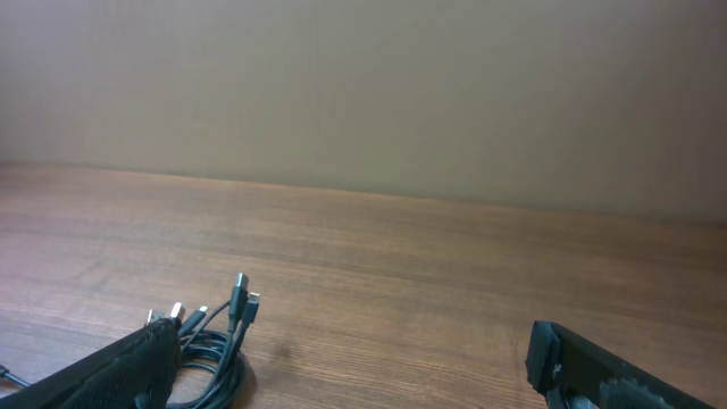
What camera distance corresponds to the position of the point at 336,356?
1.053 ft

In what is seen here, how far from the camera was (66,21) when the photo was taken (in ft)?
2.07

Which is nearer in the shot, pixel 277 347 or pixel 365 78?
pixel 277 347

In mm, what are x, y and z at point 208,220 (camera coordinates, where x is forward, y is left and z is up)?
(545, 225, -26)

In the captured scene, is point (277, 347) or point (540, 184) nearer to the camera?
point (277, 347)

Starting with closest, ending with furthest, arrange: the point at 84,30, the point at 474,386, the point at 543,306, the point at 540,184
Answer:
1. the point at 474,386
2. the point at 543,306
3. the point at 540,184
4. the point at 84,30

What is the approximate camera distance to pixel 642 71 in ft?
1.62

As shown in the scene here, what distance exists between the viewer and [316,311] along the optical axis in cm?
37.2

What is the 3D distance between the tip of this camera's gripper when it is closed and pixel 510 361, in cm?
27.7

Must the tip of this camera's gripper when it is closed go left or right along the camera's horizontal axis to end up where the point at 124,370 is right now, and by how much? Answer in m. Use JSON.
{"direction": "left", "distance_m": 0.047}

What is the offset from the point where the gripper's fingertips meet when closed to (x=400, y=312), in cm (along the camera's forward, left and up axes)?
(27.6, -4.1, -7.5)

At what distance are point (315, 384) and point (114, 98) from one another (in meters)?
0.66

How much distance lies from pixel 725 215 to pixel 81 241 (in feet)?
3.04

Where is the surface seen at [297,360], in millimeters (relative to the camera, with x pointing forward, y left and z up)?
(317, 54, -136)

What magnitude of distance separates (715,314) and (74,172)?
1.01 m

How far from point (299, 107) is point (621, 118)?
0.49m

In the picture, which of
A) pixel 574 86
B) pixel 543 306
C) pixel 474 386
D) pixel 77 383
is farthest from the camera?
pixel 574 86

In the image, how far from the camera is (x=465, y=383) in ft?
0.97

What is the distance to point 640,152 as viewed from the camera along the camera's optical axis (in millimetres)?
537

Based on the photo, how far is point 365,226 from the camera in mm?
534

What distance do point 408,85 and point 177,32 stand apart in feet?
1.27

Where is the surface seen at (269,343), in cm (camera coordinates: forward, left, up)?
(33.4, 8.2, -12.7)

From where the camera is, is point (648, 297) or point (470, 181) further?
point (470, 181)

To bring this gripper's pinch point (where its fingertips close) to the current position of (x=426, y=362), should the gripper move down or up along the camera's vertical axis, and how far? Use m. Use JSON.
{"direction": "down", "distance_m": 0.102}

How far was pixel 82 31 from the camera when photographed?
2.077 ft

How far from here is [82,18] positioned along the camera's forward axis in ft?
2.05

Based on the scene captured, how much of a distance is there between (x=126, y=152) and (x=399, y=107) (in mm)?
548
